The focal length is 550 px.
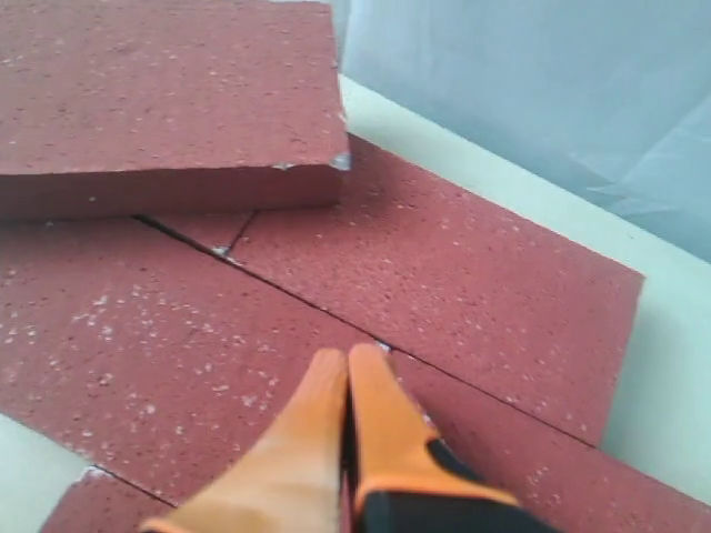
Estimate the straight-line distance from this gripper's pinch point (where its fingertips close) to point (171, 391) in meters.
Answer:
0.20

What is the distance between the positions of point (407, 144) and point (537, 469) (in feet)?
0.80

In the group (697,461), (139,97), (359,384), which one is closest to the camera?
(359,384)

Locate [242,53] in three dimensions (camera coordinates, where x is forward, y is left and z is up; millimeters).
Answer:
(315, 64, 108)

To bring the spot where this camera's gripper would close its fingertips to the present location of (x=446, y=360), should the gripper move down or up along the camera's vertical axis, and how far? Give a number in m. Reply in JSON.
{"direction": "down", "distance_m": 0.034}

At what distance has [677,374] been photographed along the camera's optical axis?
37.7 cm

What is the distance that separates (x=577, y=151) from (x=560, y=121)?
0.101 ft

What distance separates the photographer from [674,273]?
0.41 meters

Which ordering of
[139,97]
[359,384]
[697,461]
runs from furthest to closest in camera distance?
[697,461], [139,97], [359,384]

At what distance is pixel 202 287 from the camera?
31.0 centimetres

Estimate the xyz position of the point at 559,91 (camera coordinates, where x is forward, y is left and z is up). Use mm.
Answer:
(408, -151, 112)

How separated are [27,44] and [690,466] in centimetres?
46.6

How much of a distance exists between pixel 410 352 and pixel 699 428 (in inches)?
8.29

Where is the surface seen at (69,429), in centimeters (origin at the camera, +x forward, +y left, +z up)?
(27.3, 14.1, -9.2)

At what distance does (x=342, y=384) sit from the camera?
9.8 centimetres

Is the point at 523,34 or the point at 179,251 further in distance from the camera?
the point at 523,34

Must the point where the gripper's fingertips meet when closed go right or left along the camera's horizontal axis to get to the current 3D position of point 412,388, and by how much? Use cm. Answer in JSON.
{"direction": "right", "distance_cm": 3.2}

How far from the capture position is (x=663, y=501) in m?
0.29

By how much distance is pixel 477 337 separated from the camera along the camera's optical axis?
0.32m

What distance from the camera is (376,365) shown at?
105 mm

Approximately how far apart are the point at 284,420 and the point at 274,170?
0.724 ft

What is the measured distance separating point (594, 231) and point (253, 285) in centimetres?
26.2

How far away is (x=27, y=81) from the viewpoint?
0.29 meters

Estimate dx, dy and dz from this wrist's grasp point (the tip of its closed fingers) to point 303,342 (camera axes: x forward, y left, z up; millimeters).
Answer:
(184, 28, -24)

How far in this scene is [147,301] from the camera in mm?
303

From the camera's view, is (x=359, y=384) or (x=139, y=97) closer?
(x=359, y=384)

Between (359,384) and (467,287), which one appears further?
(467,287)
